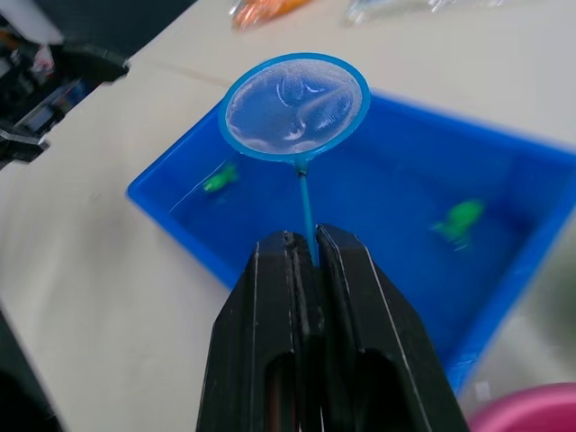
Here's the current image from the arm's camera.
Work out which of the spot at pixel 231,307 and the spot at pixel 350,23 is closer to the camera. The closer one is the spot at pixel 231,307.
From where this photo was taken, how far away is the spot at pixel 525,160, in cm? 20.4 cm from the camera.
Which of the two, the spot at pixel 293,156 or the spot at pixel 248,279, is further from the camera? The spot at pixel 293,156.
